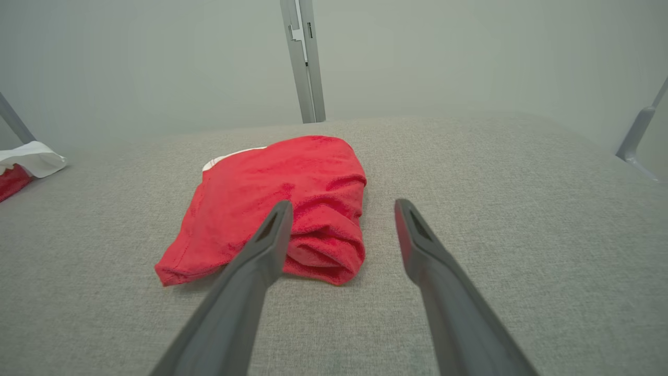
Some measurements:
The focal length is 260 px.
Point 113,215 has a depth from the camera of 27 centimeters.
Point 143,66 sits 65 centimeters from the camera.
Point 369,126 sits 40 centimeters from the camera.
